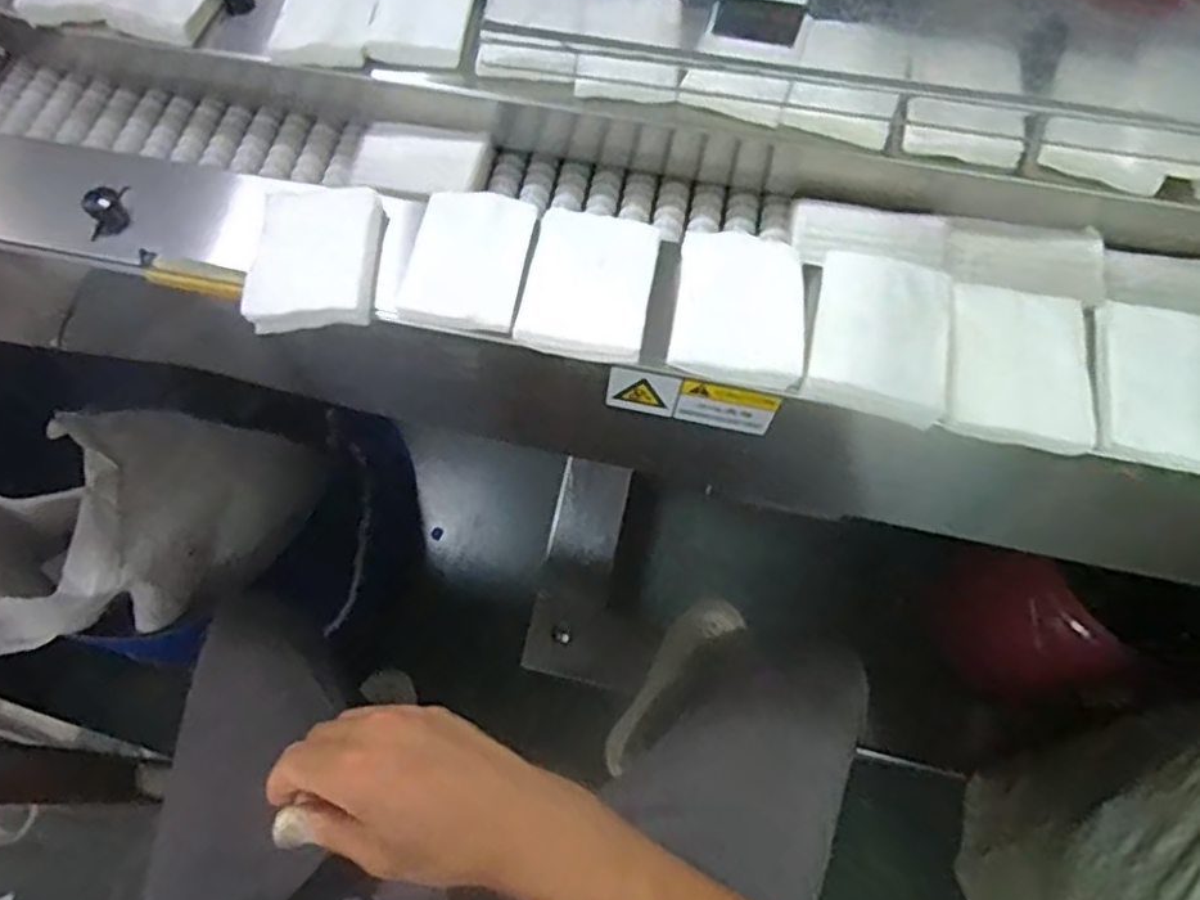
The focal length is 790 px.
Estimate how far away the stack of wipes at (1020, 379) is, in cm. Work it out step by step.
Edges: (1020, 291), (1020, 445)
Actual span ≈ 8.8 cm
Span in pixels = 445 − 291 = 154 px
Distance = focal length × actual span ÷ span in pixels = 790 × 8.8 ÷ 154 = 45.1 cm
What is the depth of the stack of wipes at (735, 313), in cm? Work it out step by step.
Edges: (735, 234), (735, 386)
Actual span ≈ 9.4 cm
Span in pixels = 386 − 234 = 152 px
Distance = focal length × actual span ÷ span in pixels = 790 × 9.4 ÷ 152 = 48.9 cm
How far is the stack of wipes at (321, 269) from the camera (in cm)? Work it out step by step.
Edges: (311, 187), (311, 329)
Actual span ≈ 9.1 cm
Span in pixels = 329 − 187 = 142 px
Distance = focal length × actual span ÷ span in pixels = 790 × 9.1 ÷ 142 = 50.6 cm
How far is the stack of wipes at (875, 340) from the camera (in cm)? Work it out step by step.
Edges: (875, 254), (875, 416)
Actual span ≈ 9.5 cm
Span in pixels = 416 − 254 = 162 px
Distance = focal length × actual span ÷ span in pixels = 790 × 9.5 ÷ 162 = 46.3 cm
